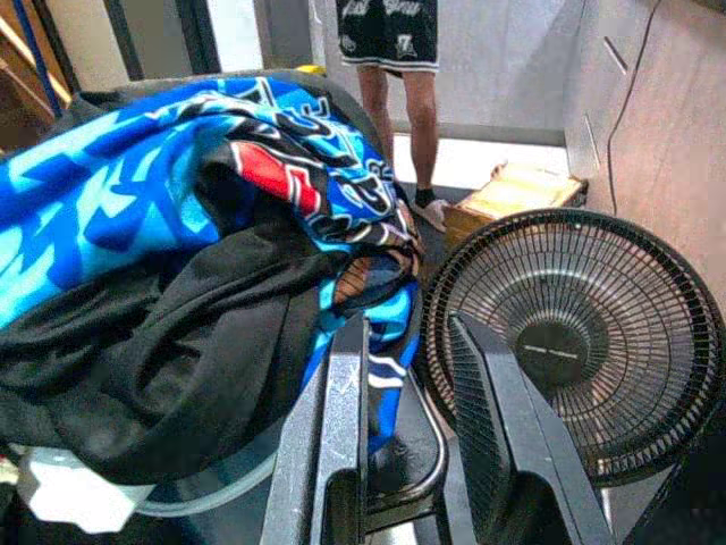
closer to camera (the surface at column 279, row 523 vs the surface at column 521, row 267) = The surface at column 279, row 523.
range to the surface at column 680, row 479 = 47.2 centimeters.
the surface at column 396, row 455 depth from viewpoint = 50.9 centimeters.
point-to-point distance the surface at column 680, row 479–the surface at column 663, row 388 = 10.1 centimeters.
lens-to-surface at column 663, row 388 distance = 53.5 centimeters.
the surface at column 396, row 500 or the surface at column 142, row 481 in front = The surface at column 142, row 481.
